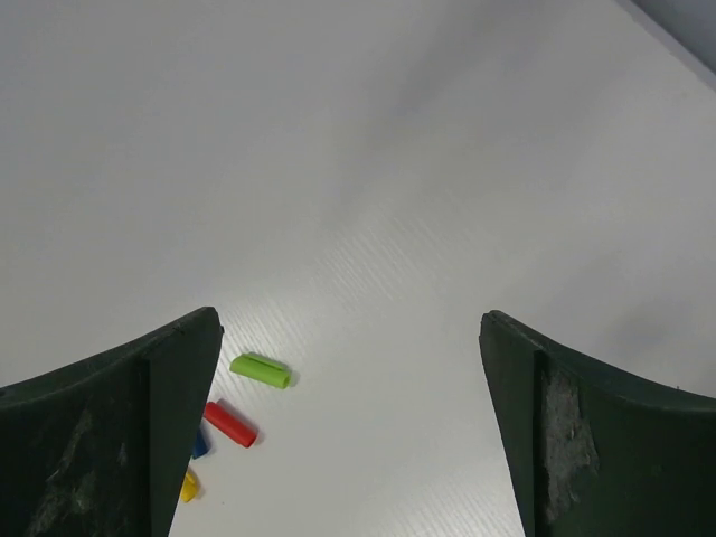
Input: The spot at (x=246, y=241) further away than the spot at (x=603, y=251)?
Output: yes
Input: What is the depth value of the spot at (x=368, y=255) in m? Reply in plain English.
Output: That's 0.287 m.
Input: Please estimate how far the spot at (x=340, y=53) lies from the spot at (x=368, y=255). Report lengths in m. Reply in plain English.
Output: About 0.142 m.
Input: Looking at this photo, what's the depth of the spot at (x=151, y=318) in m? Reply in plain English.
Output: Around 0.332 m.
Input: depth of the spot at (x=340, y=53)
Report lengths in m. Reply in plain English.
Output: 0.302 m or so.
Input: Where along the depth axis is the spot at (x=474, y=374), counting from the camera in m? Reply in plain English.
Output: Estimated at 0.264 m.
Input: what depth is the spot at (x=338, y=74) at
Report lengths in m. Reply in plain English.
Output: I'd say 0.301 m.
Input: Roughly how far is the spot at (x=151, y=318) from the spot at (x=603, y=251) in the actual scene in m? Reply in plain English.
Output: Looks like 0.313 m.
